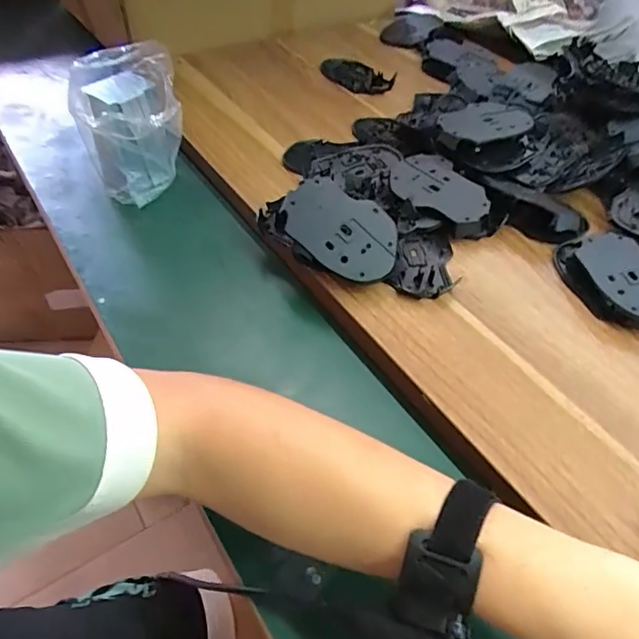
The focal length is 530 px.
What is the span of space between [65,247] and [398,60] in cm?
57.3

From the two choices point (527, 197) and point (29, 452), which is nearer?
point (29, 452)

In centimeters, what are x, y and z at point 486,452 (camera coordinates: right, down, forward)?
(11.8, 9.4, 37.8)

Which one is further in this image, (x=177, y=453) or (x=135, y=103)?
(x=135, y=103)

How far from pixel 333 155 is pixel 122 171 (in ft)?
0.737

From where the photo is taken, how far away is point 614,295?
47.4cm

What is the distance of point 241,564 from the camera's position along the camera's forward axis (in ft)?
1.110

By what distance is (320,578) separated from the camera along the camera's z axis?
0.341 meters

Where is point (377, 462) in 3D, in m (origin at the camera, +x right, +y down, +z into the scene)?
(0.031, 0.076, 0.285)

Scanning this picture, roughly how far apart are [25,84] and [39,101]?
0.198 feet

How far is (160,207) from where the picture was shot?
1.857 feet

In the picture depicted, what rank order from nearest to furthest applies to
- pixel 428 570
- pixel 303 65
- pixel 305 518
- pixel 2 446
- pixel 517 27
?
pixel 2 446 < pixel 428 570 < pixel 305 518 < pixel 303 65 < pixel 517 27

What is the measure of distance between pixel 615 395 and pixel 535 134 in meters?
0.352

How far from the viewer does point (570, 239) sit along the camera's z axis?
537 mm

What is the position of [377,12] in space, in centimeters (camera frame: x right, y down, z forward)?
(10.2, -53.6, 93.3)

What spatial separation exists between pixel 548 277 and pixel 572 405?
0.147 m

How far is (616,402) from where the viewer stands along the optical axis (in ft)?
1.375

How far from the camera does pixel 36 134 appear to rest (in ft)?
2.140

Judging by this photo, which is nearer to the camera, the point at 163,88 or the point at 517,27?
the point at 163,88

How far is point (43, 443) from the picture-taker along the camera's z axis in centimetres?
23.9

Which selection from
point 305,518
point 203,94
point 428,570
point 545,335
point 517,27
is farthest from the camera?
point 517,27

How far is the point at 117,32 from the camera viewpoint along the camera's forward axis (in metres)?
0.675

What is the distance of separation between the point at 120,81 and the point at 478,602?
0.537m
